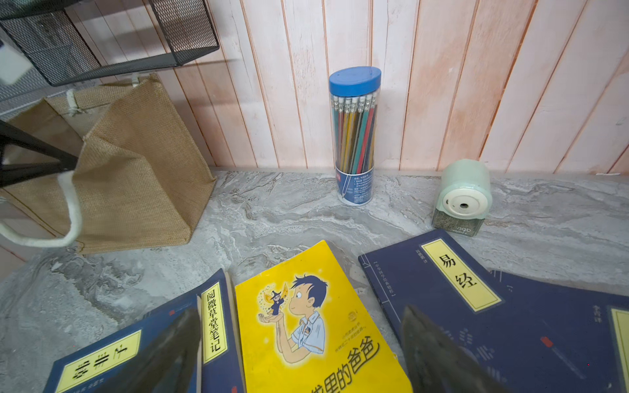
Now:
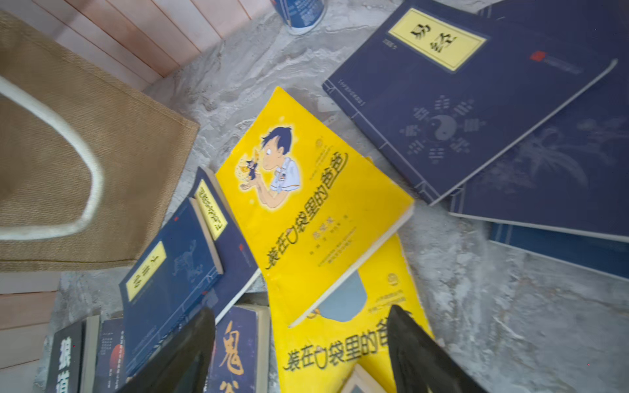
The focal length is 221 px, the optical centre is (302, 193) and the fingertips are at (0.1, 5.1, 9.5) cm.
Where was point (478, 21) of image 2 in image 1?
[492, 280]
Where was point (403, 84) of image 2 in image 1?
[430, 297]
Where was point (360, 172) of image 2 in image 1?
[389, 373]
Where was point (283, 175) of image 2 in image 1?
[308, 329]
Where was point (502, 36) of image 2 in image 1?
[515, 305]
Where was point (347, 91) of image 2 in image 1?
[381, 276]
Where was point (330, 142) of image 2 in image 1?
[363, 322]
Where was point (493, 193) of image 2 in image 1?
out of view
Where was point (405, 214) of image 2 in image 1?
out of view
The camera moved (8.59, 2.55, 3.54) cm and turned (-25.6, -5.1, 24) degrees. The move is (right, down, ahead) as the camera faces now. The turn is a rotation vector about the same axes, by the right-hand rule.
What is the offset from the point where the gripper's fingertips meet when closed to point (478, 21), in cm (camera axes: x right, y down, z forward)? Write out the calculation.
Match in image 1: (492, 280)
Lens distortion: small, but non-square pixels can throw off triangulation
Depth by eye ≈ 19.5 cm
Right of the camera ≈ 15.7 cm
Down from the camera ≈ -14.3 cm
Offset = (right, down, depth) − fingertips = (15.7, -14.3, 19.5) − (0.1, 5.1, 9.5) = (15.6, -19.4, 10.0) cm
Is that point where the fingertips would close? no
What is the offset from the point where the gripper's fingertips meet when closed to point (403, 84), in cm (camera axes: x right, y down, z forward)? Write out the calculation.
Match in image 1: (430, 297)
Lens distortion: small
Without the rotation = (430, 297) rotated by (25.6, 5.1, -24) degrees = (462, 133)
Shift in x = 462 − 403 = 59 px
Pixels from centre = 462 − 302 = 160 px
Depth = (focal length × move right − pixels from centre × move ahead) ÷ shift = (221 × 8.59 − 160 × 3.54) ÷ 59 = (1898.39 − 566.4) ÷ 59 = 1331.99 ÷ 59 = 22.6 cm
Right of the camera ≈ 10.3 cm
Down from the camera ≈ -10.5 cm
Offset = (right, down, depth) − fingertips = (10.3, -10.5, 22.6) − (0.1, 5.1, 9.5) = (10.2, -15.6, 13.1) cm
Is that point where the fingertips would close? no
